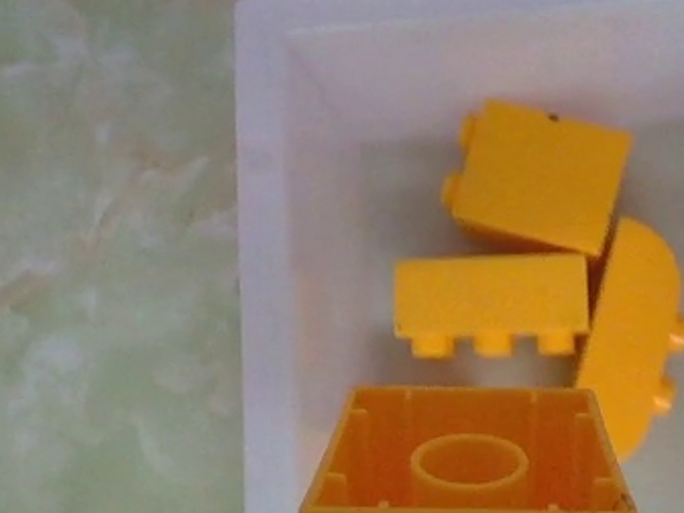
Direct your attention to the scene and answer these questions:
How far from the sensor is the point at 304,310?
0.169 meters

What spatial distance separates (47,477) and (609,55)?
0.200 meters

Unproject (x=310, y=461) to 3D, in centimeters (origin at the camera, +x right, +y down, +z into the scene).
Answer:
(-0.6, 4.2, 16.4)

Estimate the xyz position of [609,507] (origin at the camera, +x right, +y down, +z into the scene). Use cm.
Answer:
(2.7, 2.5, 7.7)

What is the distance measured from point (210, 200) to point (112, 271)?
37mm

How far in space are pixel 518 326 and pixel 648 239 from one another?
0.127 ft

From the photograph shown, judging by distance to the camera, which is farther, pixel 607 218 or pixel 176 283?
pixel 176 283

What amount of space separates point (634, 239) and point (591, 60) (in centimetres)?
4.5

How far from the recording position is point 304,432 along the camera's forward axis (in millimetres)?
162

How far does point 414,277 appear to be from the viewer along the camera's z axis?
0.200m

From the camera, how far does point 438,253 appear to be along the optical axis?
0.230m

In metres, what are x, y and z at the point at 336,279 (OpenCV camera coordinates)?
(-0.001, 0.006, 0.199)

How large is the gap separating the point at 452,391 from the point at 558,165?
0.362 ft

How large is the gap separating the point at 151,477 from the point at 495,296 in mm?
119

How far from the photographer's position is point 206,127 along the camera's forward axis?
10.09 inches

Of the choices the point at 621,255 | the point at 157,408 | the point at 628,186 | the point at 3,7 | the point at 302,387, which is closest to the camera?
the point at 302,387

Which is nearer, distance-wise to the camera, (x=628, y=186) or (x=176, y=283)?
(x=628, y=186)

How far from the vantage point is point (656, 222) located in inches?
8.58

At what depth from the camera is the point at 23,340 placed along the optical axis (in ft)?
0.852

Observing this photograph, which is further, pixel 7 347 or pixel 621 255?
pixel 7 347

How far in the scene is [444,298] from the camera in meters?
0.197

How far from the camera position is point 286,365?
0.523 feet

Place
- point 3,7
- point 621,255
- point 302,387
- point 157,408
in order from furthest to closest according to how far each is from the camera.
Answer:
1. point 3,7
2. point 157,408
3. point 621,255
4. point 302,387
